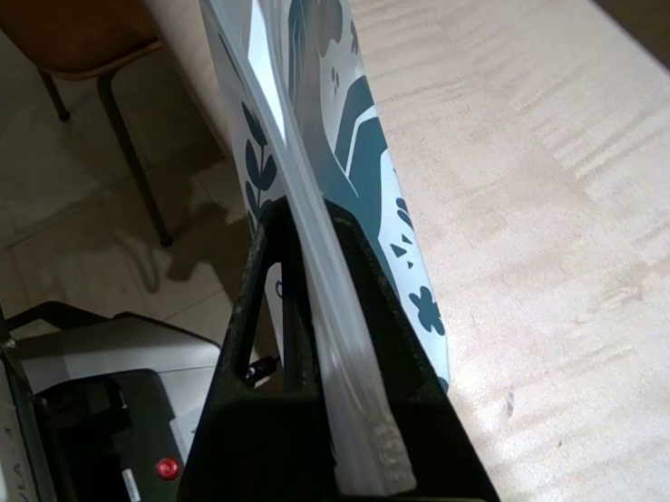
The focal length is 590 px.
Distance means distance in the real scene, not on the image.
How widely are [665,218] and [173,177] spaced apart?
989mm

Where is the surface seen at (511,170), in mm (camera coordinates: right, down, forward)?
(84, -39, 297)

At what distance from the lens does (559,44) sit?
32.8 centimetres

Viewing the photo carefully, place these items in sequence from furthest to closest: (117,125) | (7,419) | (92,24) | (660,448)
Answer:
(117,125) > (92,24) > (7,419) > (660,448)

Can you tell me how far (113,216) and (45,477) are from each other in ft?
2.47

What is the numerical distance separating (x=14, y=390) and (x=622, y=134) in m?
0.46

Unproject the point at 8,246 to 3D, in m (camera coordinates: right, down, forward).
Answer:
(-0.658, -0.010, 1.105)

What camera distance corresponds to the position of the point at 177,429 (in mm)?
727

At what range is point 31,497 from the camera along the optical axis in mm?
404

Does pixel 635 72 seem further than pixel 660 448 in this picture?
Yes

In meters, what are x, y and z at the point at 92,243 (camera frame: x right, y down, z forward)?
(-0.475, -0.016, 1.097)

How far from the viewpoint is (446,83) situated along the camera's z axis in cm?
31.8

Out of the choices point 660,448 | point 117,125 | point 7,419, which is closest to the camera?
point 660,448

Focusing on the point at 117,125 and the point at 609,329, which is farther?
the point at 117,125

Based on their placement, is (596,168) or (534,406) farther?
(596,168)

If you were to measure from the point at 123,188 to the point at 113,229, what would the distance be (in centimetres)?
9.4

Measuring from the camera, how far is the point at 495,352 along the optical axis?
263mm

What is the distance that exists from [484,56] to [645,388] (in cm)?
18.0

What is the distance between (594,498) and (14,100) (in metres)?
1.39

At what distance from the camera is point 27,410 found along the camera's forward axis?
456 mm

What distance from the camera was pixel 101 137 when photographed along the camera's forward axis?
1195 mm

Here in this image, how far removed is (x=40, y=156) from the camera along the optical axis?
1.19m

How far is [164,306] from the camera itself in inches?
40.97
